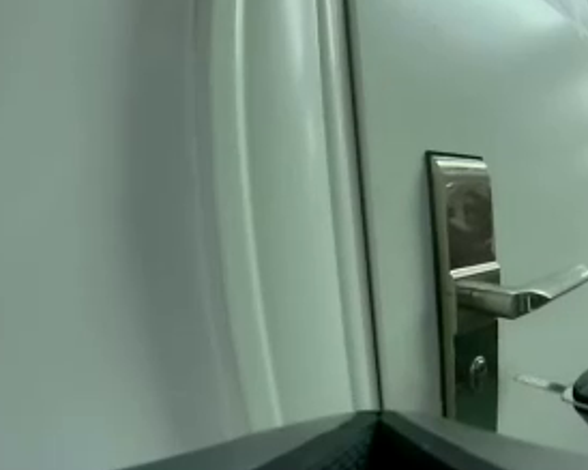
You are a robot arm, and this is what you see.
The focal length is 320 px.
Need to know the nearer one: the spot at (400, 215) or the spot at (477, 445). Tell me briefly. I'd say the spot at (477, 445).
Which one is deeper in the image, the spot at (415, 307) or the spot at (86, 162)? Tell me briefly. The spot at (415, 307) is more distant.
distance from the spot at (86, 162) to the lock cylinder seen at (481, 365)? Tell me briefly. Roughly 12.8 inches.
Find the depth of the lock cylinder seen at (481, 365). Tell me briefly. 9.3 inches.
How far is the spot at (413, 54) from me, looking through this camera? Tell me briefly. Depth: 9.5 inches.
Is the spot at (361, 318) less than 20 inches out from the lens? yes
